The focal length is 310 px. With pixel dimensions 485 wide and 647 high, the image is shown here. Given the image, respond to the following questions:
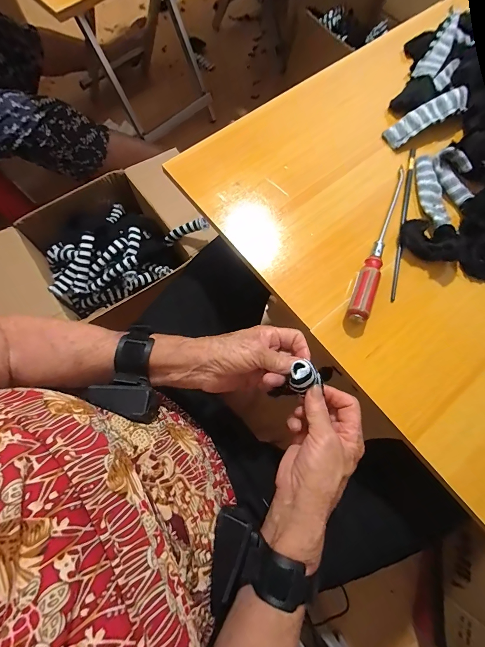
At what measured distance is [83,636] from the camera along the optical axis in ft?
0.563

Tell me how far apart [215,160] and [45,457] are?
39.1 centimetres

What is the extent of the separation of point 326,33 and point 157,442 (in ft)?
3.918

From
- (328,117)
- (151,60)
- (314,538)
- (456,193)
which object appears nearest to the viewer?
(314,538)

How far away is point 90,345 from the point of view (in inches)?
12.47

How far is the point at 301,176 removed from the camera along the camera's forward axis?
42.5 cm

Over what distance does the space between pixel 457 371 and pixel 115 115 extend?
1412 millimetres

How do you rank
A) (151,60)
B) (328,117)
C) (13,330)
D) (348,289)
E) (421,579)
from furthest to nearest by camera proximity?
(151,60)
(421,579)
(328,117)
(348,289)
(13,330)

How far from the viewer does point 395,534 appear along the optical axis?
443mm

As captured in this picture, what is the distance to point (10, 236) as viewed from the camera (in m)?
0.655

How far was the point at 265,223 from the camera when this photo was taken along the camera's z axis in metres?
0.402

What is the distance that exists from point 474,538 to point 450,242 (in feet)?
2.046

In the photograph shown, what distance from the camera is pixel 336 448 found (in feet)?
0.924

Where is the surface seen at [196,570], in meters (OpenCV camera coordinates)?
(-0.039, 0.209, 0.262)

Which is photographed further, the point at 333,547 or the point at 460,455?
the point at 333,547

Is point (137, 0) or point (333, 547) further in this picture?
point (137, 0)

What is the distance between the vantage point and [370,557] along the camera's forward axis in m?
0.434

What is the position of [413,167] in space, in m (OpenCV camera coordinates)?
(0.238, -0.218, 0.432)

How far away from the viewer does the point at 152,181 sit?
748 mm

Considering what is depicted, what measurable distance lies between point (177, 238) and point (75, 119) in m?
0.393

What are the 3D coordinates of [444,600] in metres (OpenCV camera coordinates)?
(0.407, 0.556, 0.623)

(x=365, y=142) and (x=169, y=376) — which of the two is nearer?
(x=169, y=376)

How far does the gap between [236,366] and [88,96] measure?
127.7cm
